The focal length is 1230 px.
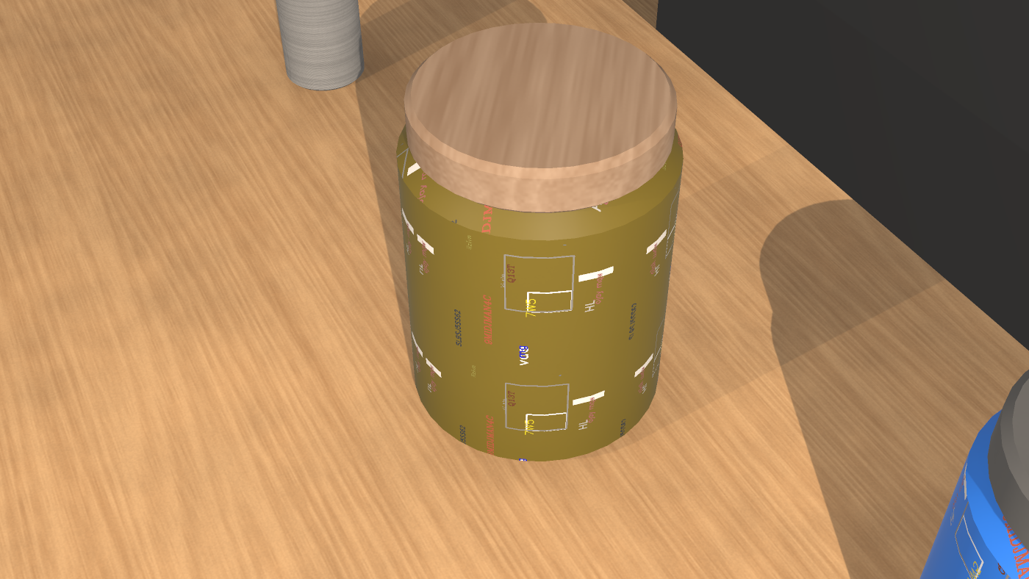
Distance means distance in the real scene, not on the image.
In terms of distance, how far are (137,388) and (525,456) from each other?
5.46 inches

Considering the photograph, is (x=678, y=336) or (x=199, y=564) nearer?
(x=199, y=564)

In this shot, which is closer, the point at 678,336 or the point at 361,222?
the point at 678,336

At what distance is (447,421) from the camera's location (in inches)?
15.54

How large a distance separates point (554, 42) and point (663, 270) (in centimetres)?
7.5

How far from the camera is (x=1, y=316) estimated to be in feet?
1.468

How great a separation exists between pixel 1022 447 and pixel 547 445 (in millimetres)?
156

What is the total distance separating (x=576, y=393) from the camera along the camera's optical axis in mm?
371

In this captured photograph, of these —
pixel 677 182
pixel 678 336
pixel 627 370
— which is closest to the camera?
pixel 677 182

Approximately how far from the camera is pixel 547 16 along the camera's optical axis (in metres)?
0.604

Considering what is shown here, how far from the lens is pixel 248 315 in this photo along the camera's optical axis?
0.448 meters

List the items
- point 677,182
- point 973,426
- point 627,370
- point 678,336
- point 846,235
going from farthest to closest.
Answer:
point 846,235 → point 678,336 → point 973,426 → point 627,370 → point 677,182

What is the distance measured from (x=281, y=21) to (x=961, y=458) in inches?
13.15

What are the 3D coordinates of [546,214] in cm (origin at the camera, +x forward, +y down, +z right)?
(32.7, -2.0, 0.9)

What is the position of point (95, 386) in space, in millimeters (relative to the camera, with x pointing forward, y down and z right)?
(422, 34, -144)

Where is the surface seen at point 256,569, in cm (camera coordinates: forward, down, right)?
(36.7, 8.4, -7.7)

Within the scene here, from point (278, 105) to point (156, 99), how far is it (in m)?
0.056

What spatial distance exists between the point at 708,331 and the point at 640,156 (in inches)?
5.20

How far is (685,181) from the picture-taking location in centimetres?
50.6

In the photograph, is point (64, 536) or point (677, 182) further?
point (64, 536)

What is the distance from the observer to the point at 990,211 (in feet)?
2.475

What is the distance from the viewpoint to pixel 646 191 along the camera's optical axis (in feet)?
1.106

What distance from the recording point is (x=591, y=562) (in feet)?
1.210
